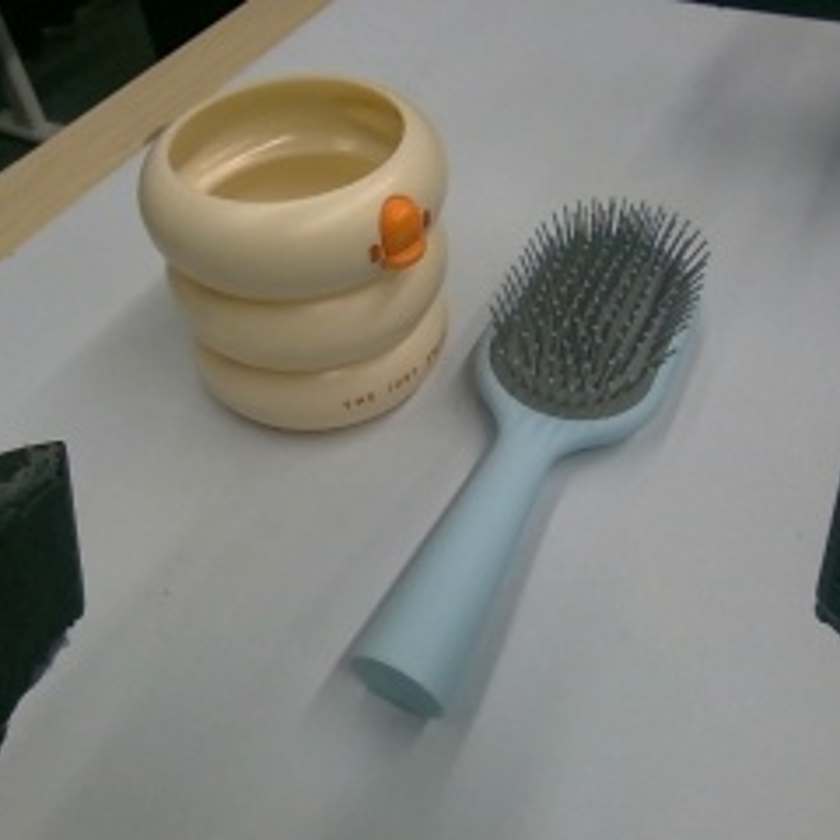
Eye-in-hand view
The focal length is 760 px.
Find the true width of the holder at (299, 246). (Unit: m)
Roughly 0.094 meters.
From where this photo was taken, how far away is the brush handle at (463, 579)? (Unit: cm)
Roughly 22.6 centimeters.
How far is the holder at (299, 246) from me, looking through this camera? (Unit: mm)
Roughly 227 millimeters.
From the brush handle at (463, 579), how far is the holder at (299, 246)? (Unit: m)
Roughly 0.110 meters.
